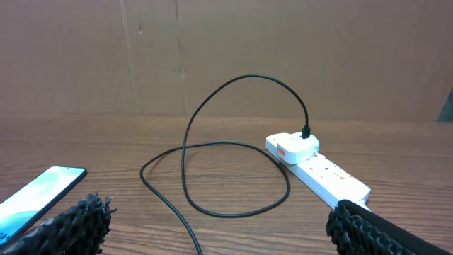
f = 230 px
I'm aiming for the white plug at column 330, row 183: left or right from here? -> Right
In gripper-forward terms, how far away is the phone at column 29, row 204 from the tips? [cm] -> Roughly 18.6 cm
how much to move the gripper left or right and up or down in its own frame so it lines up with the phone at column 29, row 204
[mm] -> Left: 292 mm / down: 175 mm
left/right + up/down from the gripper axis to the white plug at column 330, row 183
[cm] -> Right: 15.8 cm / down: 14.8 cm
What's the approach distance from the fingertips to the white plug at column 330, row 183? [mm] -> Roughly 206 mm
